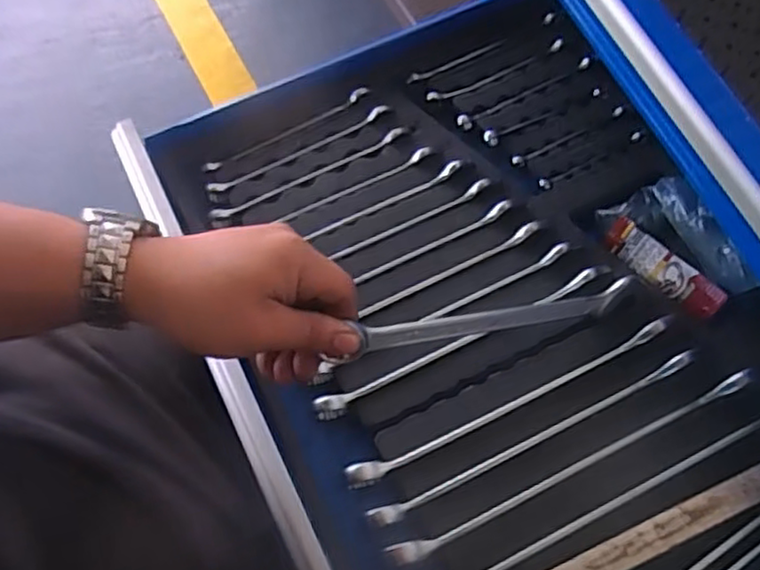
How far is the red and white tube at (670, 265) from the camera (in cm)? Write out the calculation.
Edge pixels: (597, 219), (718, 312)
Real size ~ 11.4 cm
Size in the image = sqrt((718 - 597)**2 + (312 - 219)**2) = 153 px
Focal length ~ 670 px
Distance from the camera = focal length * real size / size in the image = 670 * 11.4 / 153 = 49.9 cm
